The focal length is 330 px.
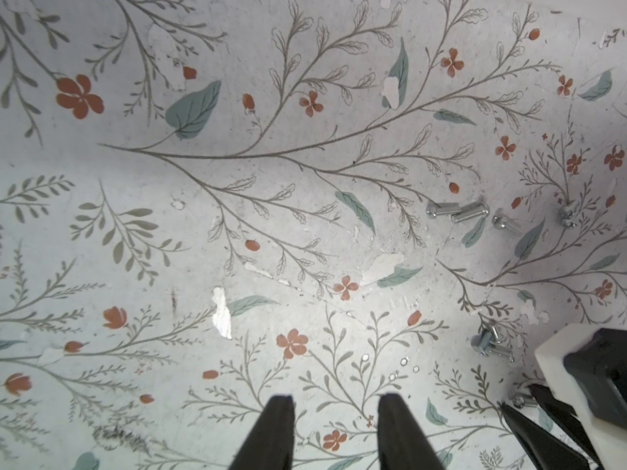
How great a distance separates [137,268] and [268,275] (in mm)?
67

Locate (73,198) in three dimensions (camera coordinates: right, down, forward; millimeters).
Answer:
(-115, -17, 169)

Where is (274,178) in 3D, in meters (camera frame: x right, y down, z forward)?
(-0.021, -0.029, 0.181)

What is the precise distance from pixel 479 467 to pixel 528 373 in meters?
0.083

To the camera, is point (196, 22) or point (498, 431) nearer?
point (196, 22)

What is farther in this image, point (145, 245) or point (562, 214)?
point (562, 214)

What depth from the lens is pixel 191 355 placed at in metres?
0.195

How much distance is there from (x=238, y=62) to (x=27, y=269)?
0.460 feet

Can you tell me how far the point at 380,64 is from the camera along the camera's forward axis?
0.576 feet

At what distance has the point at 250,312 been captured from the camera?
19.5 cm

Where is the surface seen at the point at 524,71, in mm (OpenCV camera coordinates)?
(130, -95, 188)

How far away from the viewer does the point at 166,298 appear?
0.186 meters

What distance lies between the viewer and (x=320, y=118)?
0.177 metres

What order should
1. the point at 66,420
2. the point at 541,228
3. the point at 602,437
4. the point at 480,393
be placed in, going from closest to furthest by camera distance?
the point at 602,437
the point at 66,420
the point at 541,228
the point at 480,393

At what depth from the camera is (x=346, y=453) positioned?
226mm

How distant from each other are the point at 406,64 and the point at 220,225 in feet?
0.438

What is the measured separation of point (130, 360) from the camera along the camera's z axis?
0.191m

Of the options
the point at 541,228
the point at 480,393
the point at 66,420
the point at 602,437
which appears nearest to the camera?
the point at 602,437

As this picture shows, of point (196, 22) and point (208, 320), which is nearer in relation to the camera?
point (196, 22)

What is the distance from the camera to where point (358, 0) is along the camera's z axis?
167 mm

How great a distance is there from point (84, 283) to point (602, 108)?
1.078 feet

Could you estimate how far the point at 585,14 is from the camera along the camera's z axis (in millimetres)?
177

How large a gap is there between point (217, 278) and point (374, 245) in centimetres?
9.2
